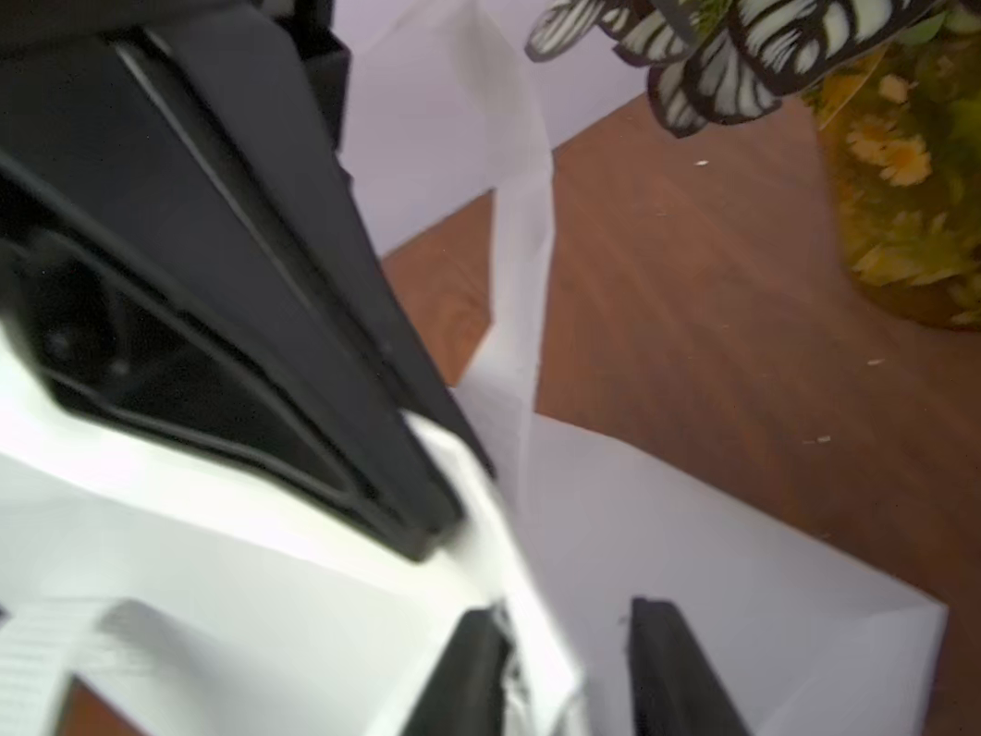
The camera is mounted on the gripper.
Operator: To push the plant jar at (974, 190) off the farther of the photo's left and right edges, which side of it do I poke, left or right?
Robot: right
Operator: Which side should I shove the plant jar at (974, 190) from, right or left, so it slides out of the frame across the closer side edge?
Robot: left
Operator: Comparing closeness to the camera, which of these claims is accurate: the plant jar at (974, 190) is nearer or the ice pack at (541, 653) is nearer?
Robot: the ice pack is nearer
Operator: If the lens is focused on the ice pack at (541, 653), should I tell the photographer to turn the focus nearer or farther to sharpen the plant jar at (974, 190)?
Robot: farther
